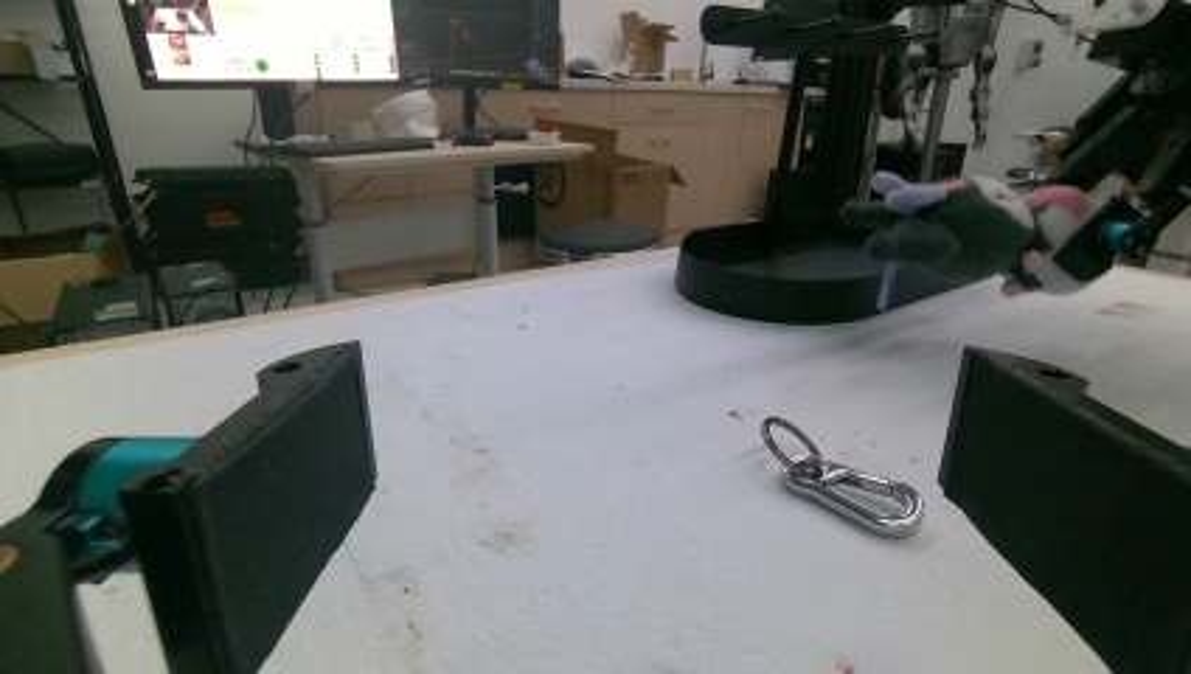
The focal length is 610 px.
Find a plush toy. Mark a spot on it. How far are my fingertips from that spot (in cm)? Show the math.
Where the fingertips would meet: pixel (647, 377), depth: about 11.4 cm
Plush toy: pixel (962, 228), depth: about 31.4 cm
Forward = object depth - fingertip depth = 31.4 - 11.4 = 20.0 cm
Right of the fingertips: about 18.0 cm
Down from the fingertips: about -6.4 cm
Total distance = sqrt(forward^2 + right^2 + down^2) = sqrt(20.0^2 + 18.0^2 + (-6.4)^2) = 27.7 cm
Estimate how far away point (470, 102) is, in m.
1.981
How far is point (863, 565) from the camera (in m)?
0.192
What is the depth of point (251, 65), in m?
1.448
